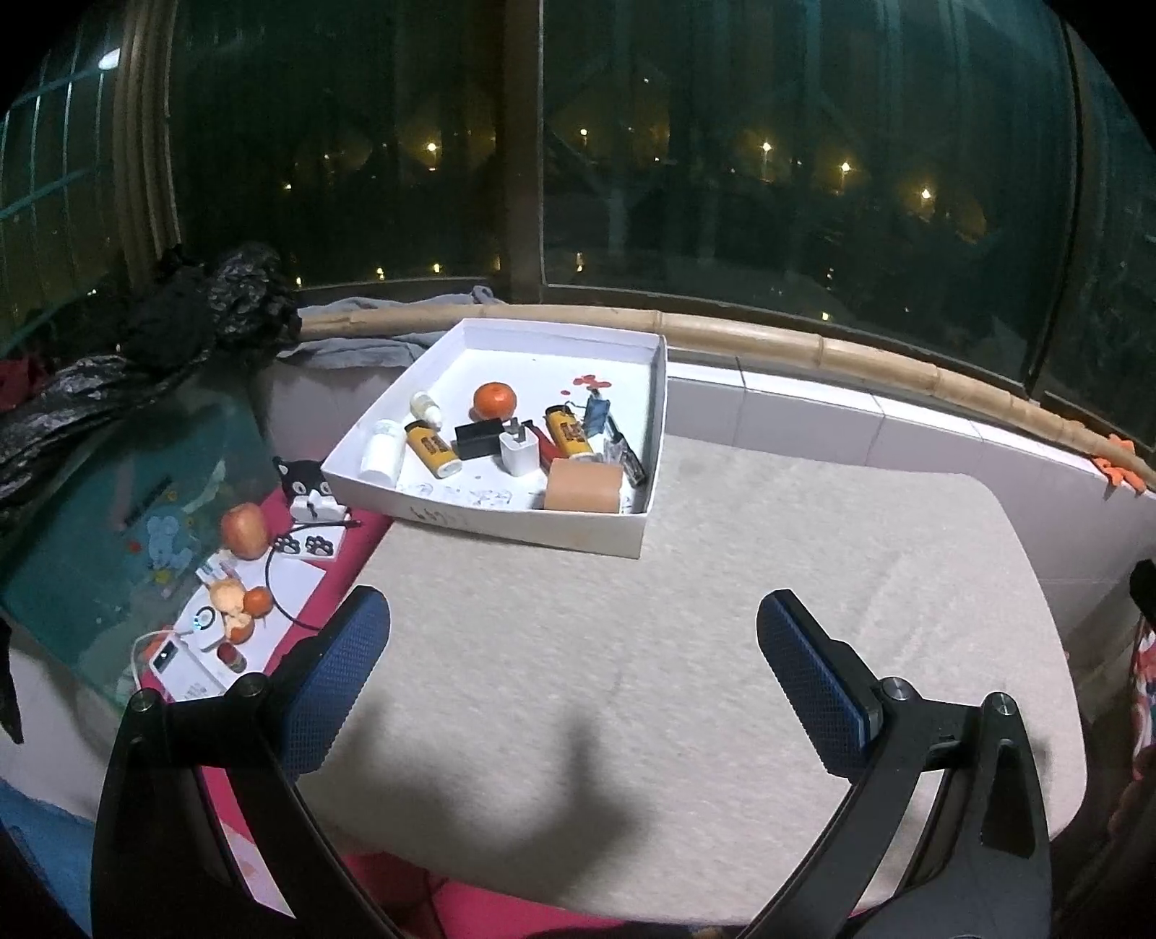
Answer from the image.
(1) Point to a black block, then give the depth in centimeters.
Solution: <476, 437>, 37 centimeters
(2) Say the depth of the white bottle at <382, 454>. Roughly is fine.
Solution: ~33 centimeters
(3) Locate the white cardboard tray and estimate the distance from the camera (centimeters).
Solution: <505, 521>, 29 centimeters
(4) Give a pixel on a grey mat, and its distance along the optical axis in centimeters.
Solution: <650, 650>, 24 centimeters
